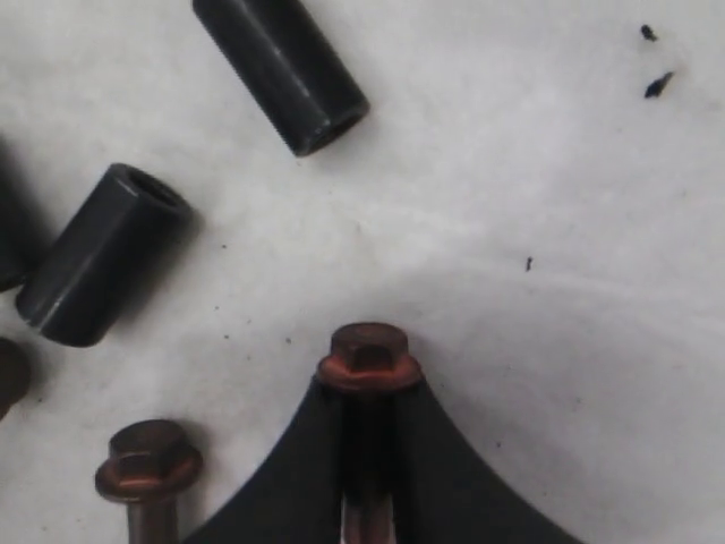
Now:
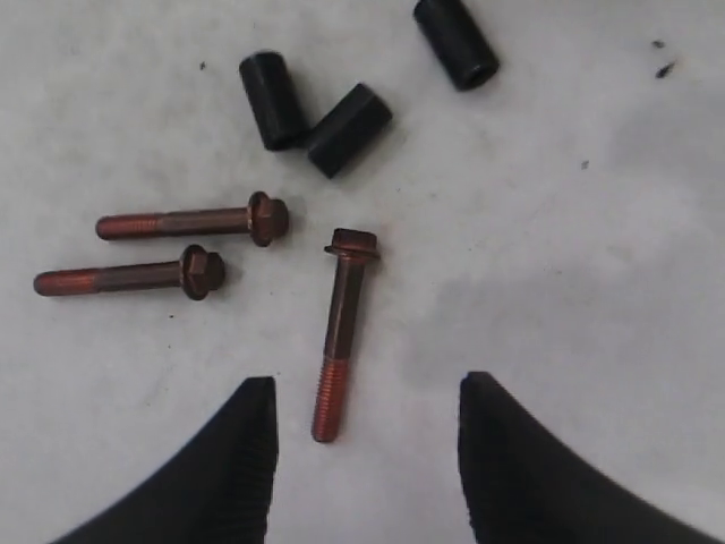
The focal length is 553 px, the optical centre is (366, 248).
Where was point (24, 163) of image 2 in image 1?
out of view
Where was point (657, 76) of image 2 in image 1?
[647, 95]
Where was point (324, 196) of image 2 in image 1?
[95, 359]
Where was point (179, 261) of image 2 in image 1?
out of view
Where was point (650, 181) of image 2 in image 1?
[642, 282]
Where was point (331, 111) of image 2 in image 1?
[69, 223]
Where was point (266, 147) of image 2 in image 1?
out of view
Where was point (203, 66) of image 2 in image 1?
out of view
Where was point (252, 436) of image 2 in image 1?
on the gripper
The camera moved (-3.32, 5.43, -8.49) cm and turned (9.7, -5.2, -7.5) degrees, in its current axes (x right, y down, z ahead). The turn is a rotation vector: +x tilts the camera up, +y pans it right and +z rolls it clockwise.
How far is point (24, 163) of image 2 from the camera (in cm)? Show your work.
Match in image 1: out of view, so can't triangulate
Depth by eye ≈ 21.4 cm
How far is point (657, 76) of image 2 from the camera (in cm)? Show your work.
Match in image 1: (647, 95)
Lens distortion: small
With the camera's turn undone = (647, 95) rotated by (-9.7, 5.2, 7.5) degrees = (717, 228)
Disparity in y = 228 - 76 = 152 px
Pixels from centre = 228 - 248 = -20 px
Depth = (focal length × move down - pixels from centre × move ahead) / disparity = (553 × 5.43 - (-20) × (-8.49)) / 152 = (3002.79 - 169.8) / 152 = 2832.99 / 152 = 18.6 cm
